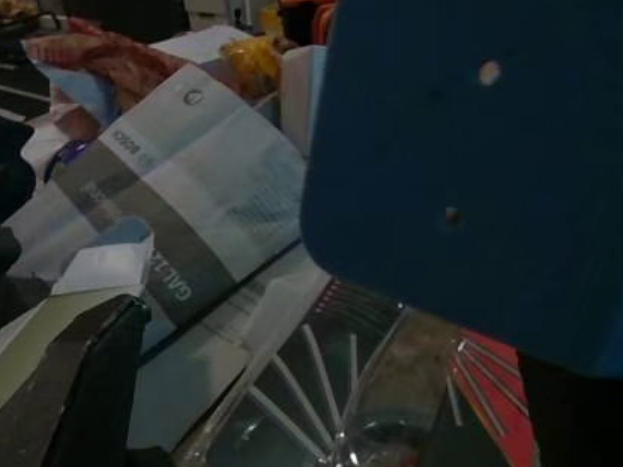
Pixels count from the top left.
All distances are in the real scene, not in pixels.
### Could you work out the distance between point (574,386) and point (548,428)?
~11 millimetres

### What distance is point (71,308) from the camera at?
~233 millimetres

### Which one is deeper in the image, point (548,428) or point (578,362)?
point (548,428)

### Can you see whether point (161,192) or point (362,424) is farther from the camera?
point (161,192)

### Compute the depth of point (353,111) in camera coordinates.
~72 millimetres

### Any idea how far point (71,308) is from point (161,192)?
~97 millimetres

